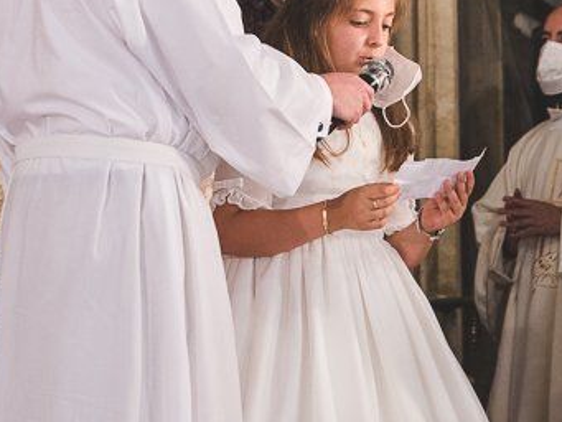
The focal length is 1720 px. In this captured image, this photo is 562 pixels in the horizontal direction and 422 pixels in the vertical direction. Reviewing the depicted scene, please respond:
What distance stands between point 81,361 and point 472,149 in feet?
10.4

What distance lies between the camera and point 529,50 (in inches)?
220

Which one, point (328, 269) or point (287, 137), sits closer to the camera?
point (287, 137)

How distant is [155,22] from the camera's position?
2781 mm

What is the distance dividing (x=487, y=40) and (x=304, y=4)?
84.9 inches

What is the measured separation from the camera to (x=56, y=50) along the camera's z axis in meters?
2.79

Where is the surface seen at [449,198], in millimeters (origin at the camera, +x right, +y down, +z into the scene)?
(348, -26, 3566)

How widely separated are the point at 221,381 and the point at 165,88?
0.49 m

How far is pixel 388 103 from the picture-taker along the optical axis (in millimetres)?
3579

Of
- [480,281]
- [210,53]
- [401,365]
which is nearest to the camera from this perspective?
[210,53]

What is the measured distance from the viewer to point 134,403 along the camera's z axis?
2.75 metres

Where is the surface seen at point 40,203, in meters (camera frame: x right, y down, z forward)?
(-0.40, -0.01, 2.85)

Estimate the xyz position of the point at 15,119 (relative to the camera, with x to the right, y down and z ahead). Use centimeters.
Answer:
(-45, -16, 293)

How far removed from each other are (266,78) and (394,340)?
809 mm

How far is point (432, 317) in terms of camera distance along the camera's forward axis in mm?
3540

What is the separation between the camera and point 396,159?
375 cm

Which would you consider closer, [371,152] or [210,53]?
[210,53]

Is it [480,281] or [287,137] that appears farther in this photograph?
[480,281]

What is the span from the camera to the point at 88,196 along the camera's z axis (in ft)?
9.22

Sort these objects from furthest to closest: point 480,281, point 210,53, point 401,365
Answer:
point 480,281, point 401,365, point 210,53

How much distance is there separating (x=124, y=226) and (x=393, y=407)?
78 centimetres

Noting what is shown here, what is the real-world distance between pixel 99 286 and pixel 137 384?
17 centimetres

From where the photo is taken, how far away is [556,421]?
4.82 m
